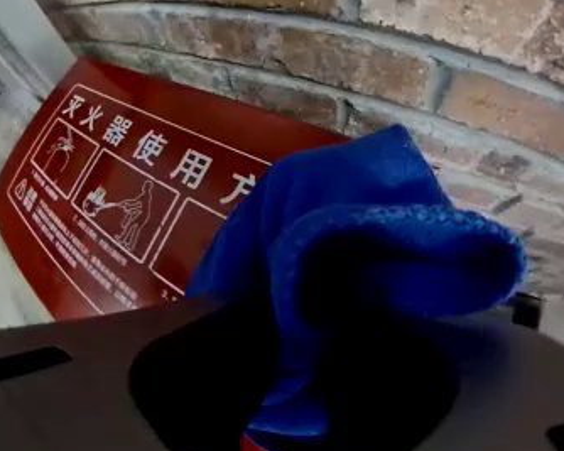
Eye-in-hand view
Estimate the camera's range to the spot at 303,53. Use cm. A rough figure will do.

15 cm

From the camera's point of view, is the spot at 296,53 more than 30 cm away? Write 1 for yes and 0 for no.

0

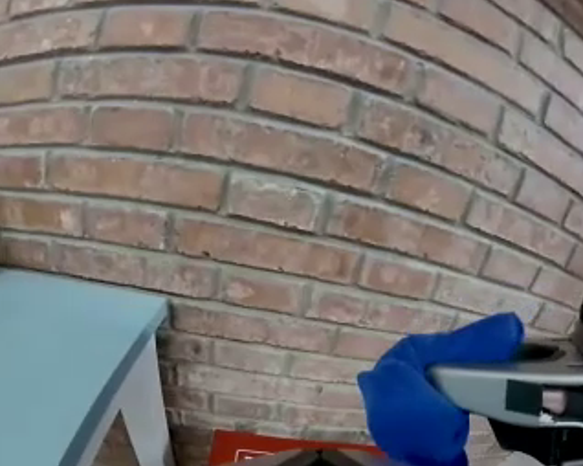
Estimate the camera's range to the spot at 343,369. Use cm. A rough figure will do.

40 cm

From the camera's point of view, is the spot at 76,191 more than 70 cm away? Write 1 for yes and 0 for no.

0

